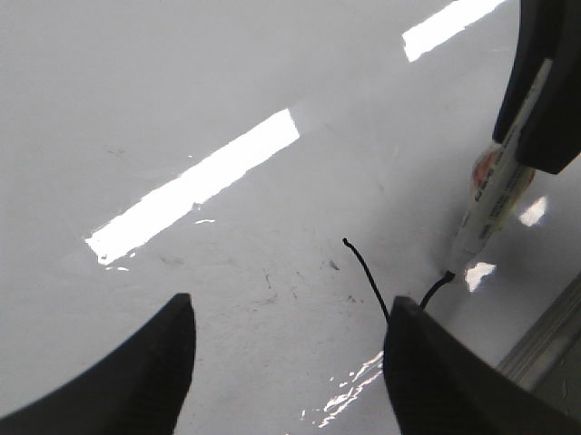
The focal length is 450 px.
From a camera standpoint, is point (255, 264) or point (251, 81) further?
point (251, 81)

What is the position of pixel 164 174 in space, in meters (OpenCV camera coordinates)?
(-0.070, -0.014, 0.250)

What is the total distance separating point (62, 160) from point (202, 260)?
0.095 m

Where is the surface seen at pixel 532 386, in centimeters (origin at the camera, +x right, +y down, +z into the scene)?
(11.9, 9.3, 22.3)

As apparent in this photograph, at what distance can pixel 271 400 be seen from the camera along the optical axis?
206mm

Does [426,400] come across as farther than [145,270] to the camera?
No

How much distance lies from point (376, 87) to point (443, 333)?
23.6 cm

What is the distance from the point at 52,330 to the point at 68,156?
0.093m

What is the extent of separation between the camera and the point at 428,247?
0.838ft

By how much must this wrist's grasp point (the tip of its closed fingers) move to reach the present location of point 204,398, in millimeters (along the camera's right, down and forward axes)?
(-38, 56, 86)

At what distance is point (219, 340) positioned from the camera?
0.214m

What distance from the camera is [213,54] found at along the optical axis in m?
0.293

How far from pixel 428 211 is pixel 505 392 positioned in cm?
20.0

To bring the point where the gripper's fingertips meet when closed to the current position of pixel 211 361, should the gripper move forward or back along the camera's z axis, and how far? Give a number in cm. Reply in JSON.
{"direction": "forward", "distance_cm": 9.4}

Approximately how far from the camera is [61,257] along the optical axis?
22.1 centimetres

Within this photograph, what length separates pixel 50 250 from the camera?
222mm

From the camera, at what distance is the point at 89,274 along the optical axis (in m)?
0.219

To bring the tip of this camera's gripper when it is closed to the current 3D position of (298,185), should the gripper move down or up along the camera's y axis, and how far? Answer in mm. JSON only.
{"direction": "up", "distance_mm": 41}

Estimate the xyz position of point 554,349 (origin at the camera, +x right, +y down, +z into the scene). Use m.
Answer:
(0.137, 0.078, 0.235)

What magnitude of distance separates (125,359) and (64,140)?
0.669ft

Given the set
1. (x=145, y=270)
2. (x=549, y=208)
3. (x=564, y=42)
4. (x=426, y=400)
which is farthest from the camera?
(x=549, y=208)

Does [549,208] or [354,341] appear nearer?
[354,341]

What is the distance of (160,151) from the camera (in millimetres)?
255

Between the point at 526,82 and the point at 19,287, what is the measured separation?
25.0cm

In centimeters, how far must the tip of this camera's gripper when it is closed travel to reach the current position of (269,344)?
10.8

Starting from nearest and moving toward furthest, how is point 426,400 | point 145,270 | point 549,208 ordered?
point 426,400
point 145,270
point 549,208

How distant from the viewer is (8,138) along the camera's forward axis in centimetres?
24.4
